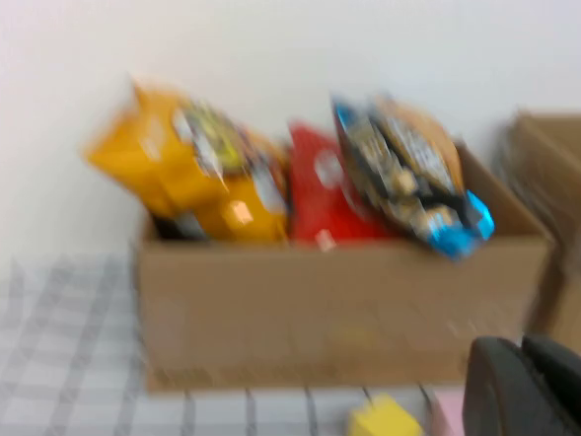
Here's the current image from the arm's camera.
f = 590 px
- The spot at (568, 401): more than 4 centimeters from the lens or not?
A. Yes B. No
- A
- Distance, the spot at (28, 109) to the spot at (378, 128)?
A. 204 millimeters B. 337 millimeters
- B
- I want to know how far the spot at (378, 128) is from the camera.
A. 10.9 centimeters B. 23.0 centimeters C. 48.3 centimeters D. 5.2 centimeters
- C
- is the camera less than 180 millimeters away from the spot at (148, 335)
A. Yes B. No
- B
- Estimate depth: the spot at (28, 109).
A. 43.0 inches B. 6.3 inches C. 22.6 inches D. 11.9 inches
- C
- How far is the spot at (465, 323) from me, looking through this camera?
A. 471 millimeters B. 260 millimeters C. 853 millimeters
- A
